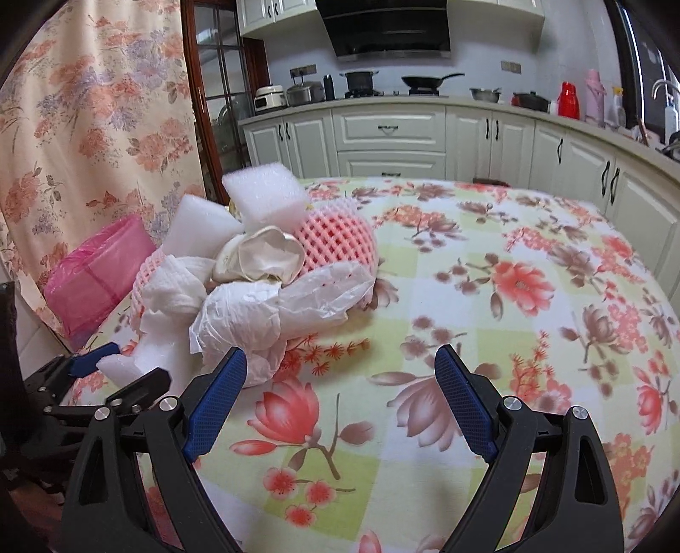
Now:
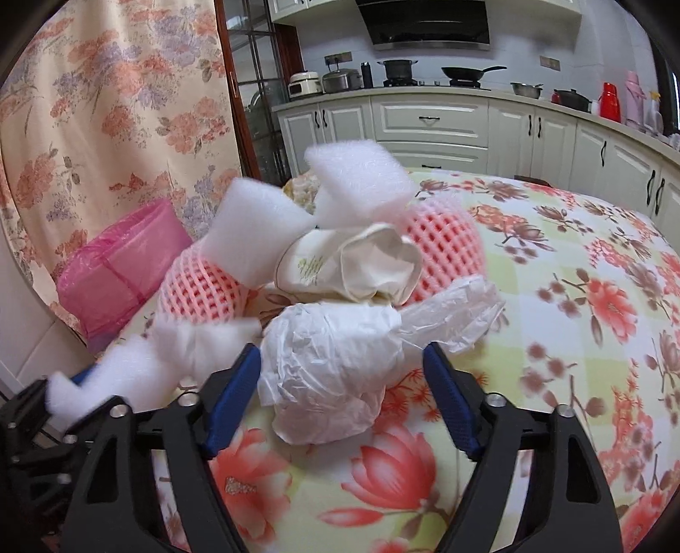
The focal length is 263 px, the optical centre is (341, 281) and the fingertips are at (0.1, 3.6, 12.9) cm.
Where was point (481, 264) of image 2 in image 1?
[364, 253]
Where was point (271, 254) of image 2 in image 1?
[207, 253]
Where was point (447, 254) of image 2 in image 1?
[330, 246]
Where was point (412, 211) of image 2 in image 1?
[306, 215]
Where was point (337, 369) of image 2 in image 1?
[228, 324]
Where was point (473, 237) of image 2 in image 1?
[359, 232]
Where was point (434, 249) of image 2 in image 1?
[319, 243]
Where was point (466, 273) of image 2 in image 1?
[346, 259]
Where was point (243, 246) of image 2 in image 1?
[188, 249]
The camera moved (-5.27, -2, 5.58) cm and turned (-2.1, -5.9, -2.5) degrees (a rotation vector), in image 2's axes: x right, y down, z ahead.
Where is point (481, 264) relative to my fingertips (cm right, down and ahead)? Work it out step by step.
Match in image 1: (364, 253)
Lens distortion: too large to triangulate
Estimated depth ≈ 16.2 cm
Right of the camera ≈ 9.6 cm
Down from the camera ≈ -1.2 cm
Offset = (right, down, depth) - fingertips = (9.6, -1.2, 16.2) - (0.1, 3.6, 12.9) = (9.5, -4.8, 3.3) cm
Between the fingers? no
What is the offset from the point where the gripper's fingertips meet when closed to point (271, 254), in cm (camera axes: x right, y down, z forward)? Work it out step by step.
Match in image 1: (207, 253)
Lens distortion: too large to triangulate
Estimated depth ≈ 17.5 cm
Right of the camera ≈ -4.8 cm
Down from the camera ≈ -1.9 cm
Offset = (right, down, depth) - fingertips = (-4.8, -1.9, 17.5) - (0.1, 3.6, 12.9) = (-4.9, -5.5, 4.6) cm
Between the fingers? no
